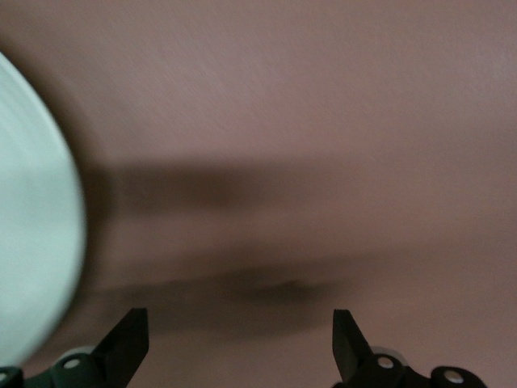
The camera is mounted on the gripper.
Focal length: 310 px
Is the pale mint-green round plate seen at (42,206) at a distance of less than 50 millimetres from the tips of the gripper fingers?
nope
